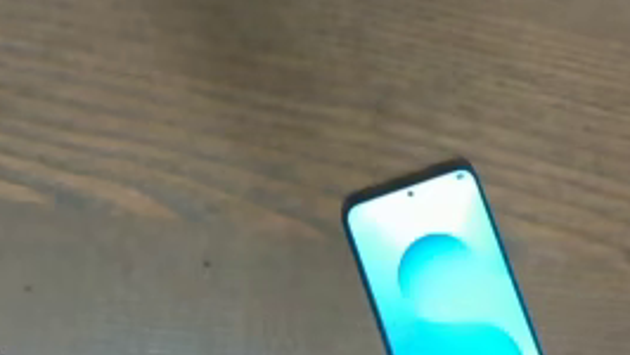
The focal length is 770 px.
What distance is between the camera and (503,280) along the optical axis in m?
0.399

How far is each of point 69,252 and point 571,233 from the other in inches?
10.27

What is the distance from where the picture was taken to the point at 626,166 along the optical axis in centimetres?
42.8

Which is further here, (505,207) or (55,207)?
(505,207)

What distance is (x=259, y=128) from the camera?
1.331 feet

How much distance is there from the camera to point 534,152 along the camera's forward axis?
0.422m

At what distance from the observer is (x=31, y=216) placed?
1.265ft

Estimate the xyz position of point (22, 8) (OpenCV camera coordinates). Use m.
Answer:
(-0.148, -0.087, 0.400)

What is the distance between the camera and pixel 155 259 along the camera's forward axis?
0.389 m

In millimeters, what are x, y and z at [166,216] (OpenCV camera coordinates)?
(-72, 19, 393)

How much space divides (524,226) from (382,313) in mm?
94

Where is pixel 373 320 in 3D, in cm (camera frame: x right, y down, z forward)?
(3.0, 7.2, 39.8)

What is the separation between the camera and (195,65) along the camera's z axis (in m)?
0.407

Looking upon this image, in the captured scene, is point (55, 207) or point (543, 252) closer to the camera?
point (55, 207)

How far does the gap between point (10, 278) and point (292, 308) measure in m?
0.134

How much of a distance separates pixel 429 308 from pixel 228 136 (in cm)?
13.5

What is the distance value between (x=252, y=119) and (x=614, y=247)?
21.1cm

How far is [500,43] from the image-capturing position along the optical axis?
430 mm

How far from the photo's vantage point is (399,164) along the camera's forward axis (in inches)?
16.21

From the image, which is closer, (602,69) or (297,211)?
(297,211)

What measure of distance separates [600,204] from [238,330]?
20.8 centimetres
